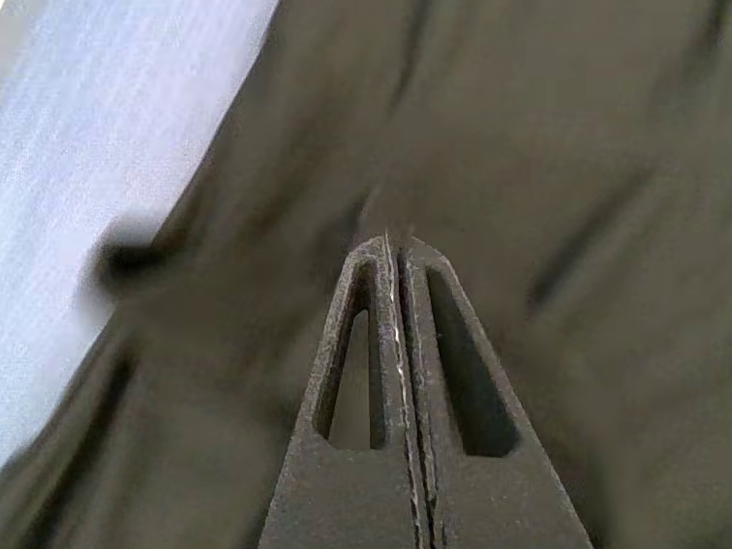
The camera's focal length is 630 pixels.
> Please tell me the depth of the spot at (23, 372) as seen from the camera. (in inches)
7.5 in
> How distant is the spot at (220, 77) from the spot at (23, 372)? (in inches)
4.5 in
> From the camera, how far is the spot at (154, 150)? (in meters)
0.207 m
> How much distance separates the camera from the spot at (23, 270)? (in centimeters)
19.9 cm
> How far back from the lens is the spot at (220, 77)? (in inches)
8.3 in
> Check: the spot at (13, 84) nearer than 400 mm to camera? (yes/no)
Yes
